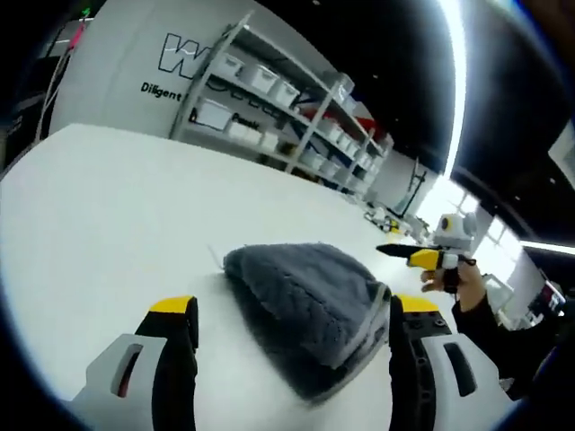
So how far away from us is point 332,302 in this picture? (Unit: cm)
14.7 cm from the camera.
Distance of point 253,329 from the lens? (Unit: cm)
The depth is 16.5 cm.
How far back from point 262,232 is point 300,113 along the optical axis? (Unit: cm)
My estimate is 248.5 cm.
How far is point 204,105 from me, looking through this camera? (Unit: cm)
Around 161.2 cm.
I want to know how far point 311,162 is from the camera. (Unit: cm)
About 304.7 cm from the camera.
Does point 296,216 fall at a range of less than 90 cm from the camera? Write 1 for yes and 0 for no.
1
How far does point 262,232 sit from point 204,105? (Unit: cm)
Close to 192.0 cm.
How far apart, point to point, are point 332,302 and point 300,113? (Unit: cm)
That's roughly 321.7 cm.
